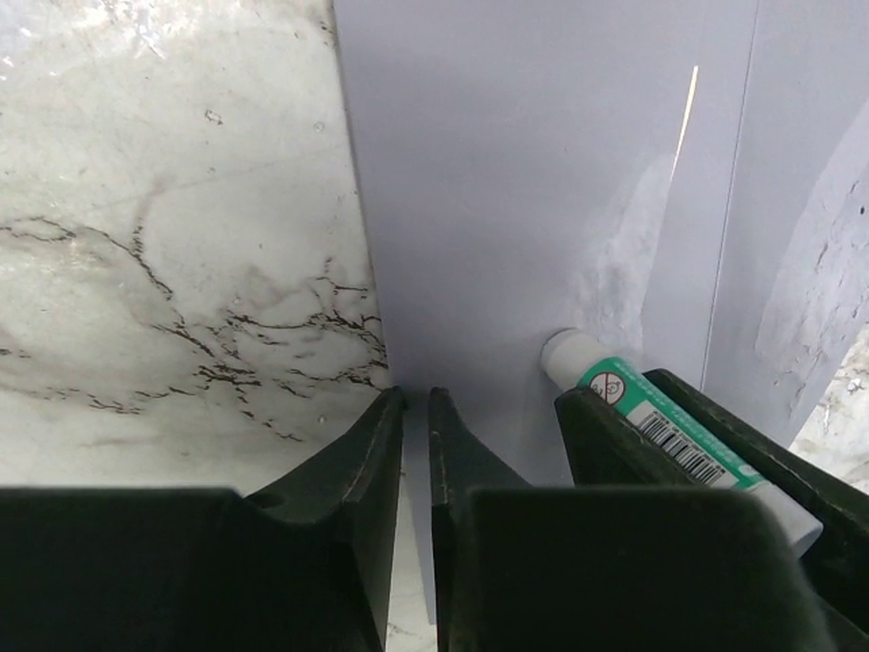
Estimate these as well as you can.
The length of the teal label is what?
1) 3.4 inches 2) 11.8 inches 3) 6.3 inches 4) 1.8 inches
4
Compute the depth of the teal label in camera coordinates.
1) 2.9 inches 2) 4.7 inches
2
